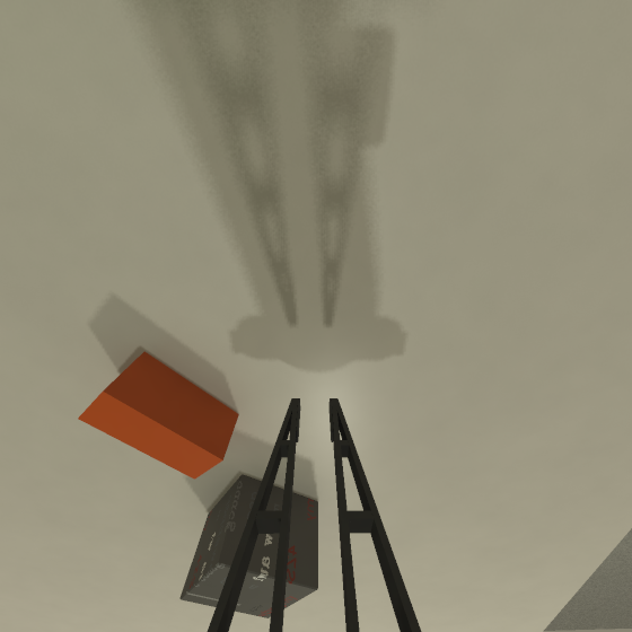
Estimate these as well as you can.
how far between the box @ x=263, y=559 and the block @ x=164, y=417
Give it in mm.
Approximately 128 mm.
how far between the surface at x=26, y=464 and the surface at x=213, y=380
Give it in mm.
Approximately 195 mm.
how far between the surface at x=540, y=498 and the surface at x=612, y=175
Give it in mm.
Approximately 260 mm.
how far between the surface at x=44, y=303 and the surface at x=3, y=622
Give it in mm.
Approximately 668 mm.
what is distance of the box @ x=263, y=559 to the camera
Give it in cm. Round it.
The box @ x=263, y=559 sits about 17 cm away.
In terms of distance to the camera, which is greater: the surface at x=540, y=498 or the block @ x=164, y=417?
The surface at x=540, y=498 is deeper.
